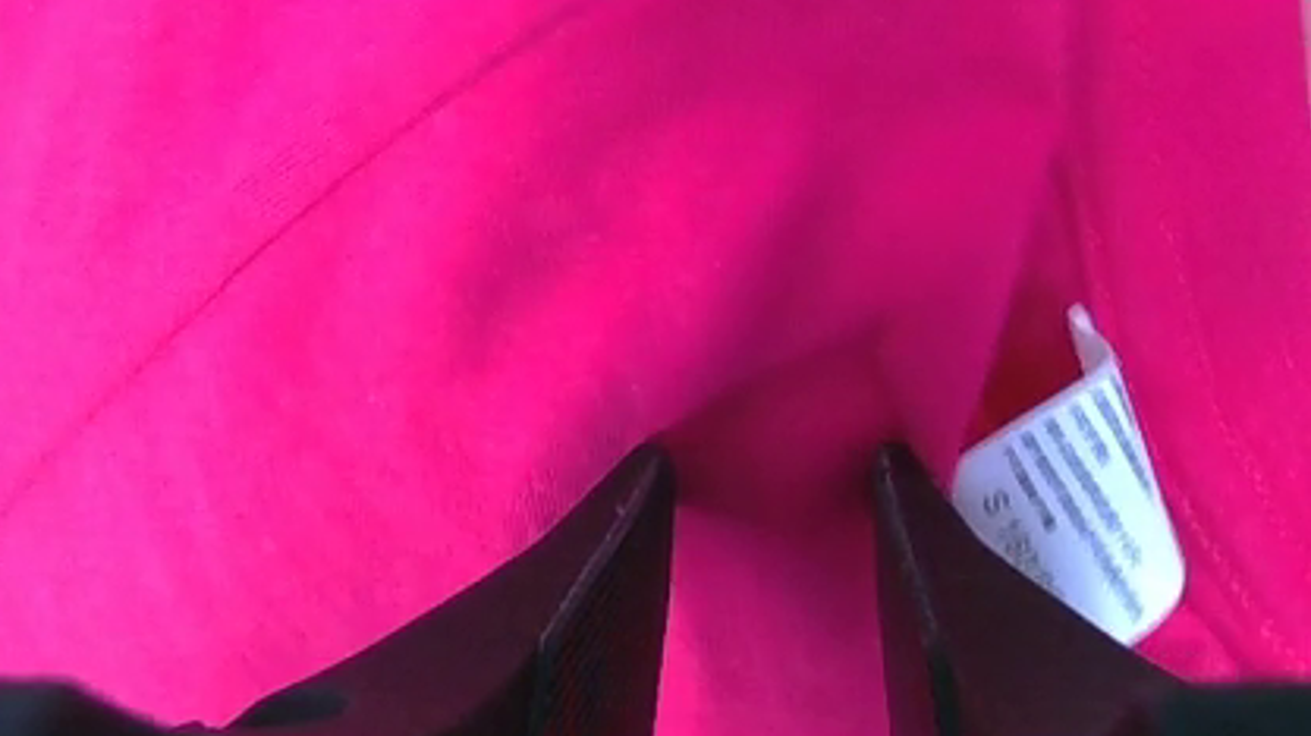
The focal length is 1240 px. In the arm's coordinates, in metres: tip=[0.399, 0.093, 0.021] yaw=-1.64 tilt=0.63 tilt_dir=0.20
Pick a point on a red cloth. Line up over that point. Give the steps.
Red cloth: pixel (517, 14)
Spot straight below the gripper: (772, 464)
Error right in the picture ≈ -0.029 m
Error up in the picture ≈ 0.054 m
Picture right, in the arm's axes = (cos(yaw), sin(yaw)) = (cos(-1.64), sin(-1.64)) = (-0.069, -0.998)
Picture up, in the arm's axes = (-sin(yaw), cos(yaw)) = (0.998, -0.069)
Move = error right × picture right + error up × picture up = -0.029 × (-0.069, -0.998) + 0.054 × (0.998, -0.069) = (0.056, 0.025) m
Goal = tip + move = (0.399, 0.093) + (0.056, 0.025) = (0.455, 0.118) m
Length of the move = √(0.056² + 0.025²) = 0.061 m
Lined up already (within 0.02 m)? 0.061 ≥ 0.02, so no
